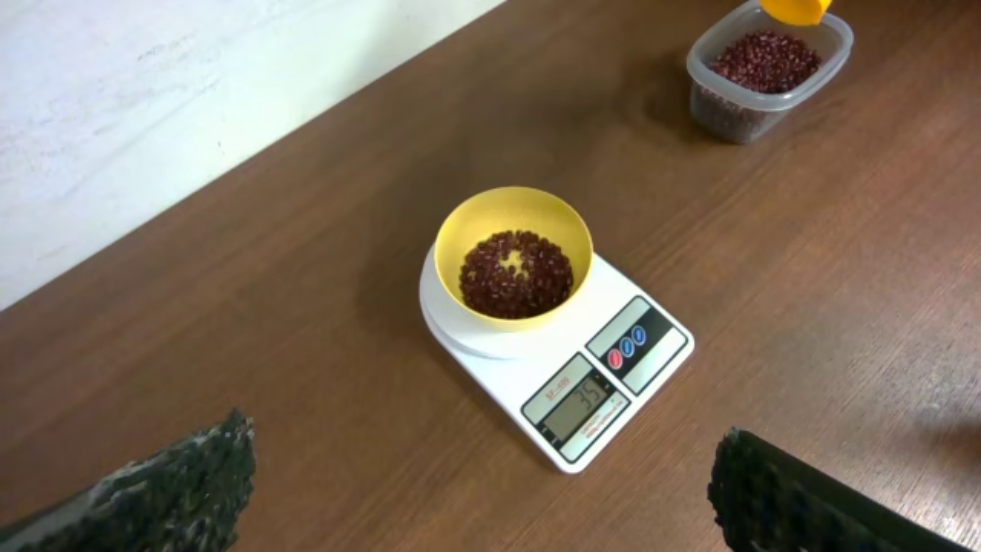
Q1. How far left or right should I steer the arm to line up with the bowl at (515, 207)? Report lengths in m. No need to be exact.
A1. right by 0.02 metres

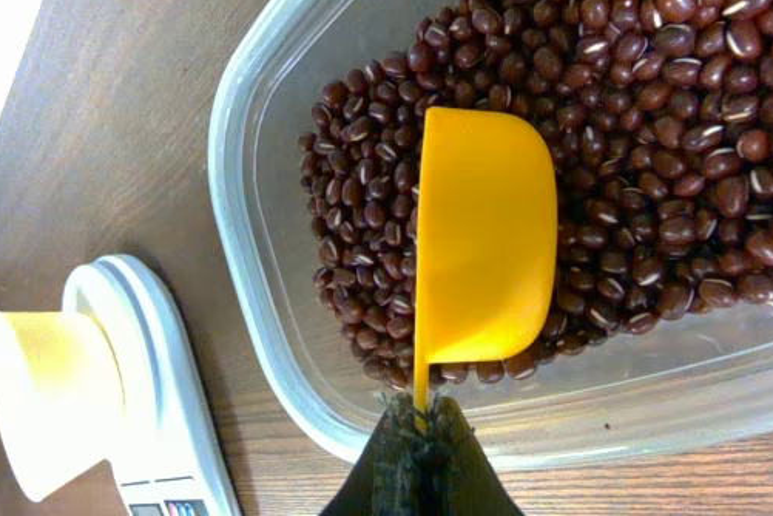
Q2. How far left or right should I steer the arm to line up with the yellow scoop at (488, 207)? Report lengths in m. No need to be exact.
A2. right by 0.01 metres

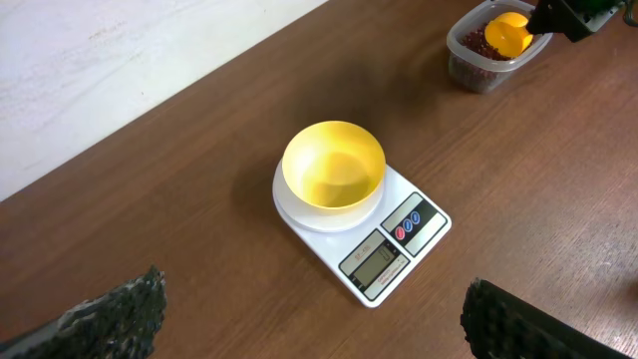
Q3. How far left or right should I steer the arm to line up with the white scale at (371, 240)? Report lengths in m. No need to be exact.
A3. right by 0.06 metres

